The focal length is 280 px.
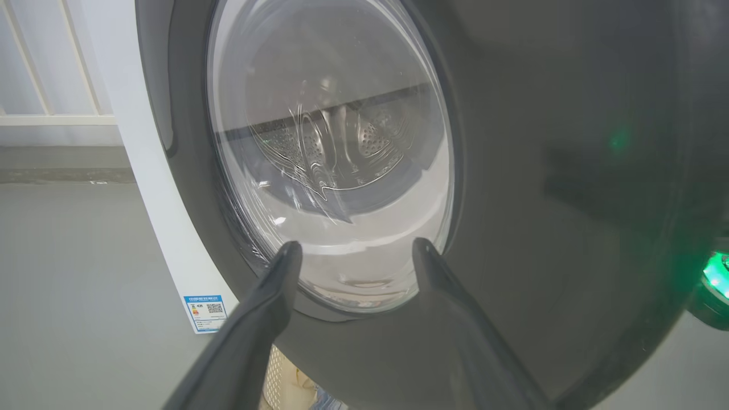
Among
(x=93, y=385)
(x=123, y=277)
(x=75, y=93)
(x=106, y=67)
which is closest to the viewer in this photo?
(x=106, y=67)

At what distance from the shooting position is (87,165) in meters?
1.024

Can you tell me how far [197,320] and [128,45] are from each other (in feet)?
1.517

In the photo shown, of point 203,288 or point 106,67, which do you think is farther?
point 203,288

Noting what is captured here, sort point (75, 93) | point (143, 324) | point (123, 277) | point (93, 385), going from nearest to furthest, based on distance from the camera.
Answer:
point (93, 385) < point (143, 324) < point (123, 277) < point (75, 93)

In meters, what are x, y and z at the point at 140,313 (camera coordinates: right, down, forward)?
(-0.481, 0.250, 0.591)

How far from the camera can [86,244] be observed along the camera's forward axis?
759 mm

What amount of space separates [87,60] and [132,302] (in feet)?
2.882

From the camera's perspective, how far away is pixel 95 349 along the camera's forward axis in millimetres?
511

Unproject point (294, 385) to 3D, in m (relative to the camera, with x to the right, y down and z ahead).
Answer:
(-0.121, 0.331, 0.490)

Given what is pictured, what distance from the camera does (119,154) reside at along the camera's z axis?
1111 mm

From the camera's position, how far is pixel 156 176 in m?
0.374

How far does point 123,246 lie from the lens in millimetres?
768

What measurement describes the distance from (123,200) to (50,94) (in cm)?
47.5

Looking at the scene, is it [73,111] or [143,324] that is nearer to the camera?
[143,324]

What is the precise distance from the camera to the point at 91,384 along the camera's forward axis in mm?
459

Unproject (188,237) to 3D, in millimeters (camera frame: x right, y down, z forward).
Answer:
(-270, 61, 429)

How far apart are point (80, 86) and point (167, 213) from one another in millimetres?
1003

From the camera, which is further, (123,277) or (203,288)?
(123,277)

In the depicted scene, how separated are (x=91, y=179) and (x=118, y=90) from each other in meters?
1.047

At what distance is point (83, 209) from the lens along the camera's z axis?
0.899 meters

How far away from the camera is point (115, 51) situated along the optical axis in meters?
0.294

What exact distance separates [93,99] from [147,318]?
904mm
